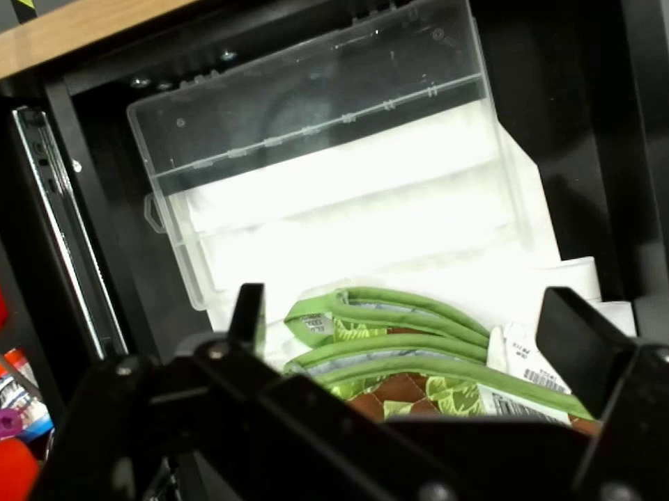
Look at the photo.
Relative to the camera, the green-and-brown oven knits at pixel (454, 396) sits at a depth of 27.3 centimeters.
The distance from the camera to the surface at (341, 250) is 32.3 centimeters.
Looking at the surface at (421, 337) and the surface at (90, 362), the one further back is the surface at (90, 362).
